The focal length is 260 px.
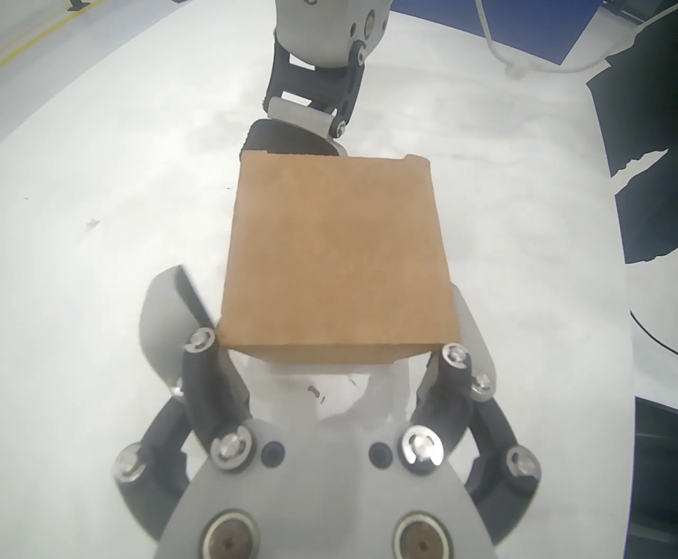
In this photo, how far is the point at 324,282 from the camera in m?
0.088

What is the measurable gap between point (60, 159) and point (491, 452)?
364 millimetres

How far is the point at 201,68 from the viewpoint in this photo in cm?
27.2

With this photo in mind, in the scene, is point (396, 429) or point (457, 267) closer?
point (396, 429)

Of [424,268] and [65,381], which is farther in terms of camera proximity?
[65,381]

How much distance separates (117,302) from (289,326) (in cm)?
15.3

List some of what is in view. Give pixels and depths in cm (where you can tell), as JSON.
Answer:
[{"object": "carton", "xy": [337, 254], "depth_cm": 9.1}, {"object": "thin white cable", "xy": [529, 66]}]

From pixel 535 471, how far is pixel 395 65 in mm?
385

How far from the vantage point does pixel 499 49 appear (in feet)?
1.087

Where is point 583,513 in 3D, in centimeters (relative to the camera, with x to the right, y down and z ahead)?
(15.0, 13.8, 12.7)

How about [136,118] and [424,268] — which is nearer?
[424,268]

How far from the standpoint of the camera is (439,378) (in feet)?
0.258

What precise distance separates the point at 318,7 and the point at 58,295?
0.233 metres

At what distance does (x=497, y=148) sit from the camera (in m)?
0.244

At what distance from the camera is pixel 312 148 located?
5.26 inches

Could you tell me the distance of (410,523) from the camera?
0.152ft

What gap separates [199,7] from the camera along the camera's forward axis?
13.33 inches

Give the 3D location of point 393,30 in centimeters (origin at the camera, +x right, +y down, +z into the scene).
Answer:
(8.8, -34.3, 32.9)
